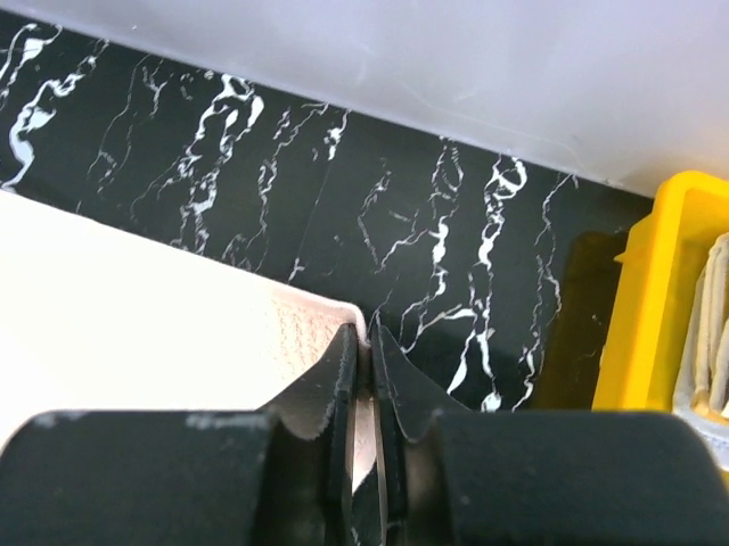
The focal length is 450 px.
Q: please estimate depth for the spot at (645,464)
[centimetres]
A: Close to 3.2 cm.
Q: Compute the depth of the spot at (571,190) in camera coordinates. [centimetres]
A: Approximately 33.5 cm.
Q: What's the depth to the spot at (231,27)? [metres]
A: I'd estimate 0.295 m.
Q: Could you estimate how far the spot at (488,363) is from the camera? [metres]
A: The camera is 0.302 m from the spot at (488,363).
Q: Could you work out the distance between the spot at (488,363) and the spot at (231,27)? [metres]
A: Roughly 0.283 m.
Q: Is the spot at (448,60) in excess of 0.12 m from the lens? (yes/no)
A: yes
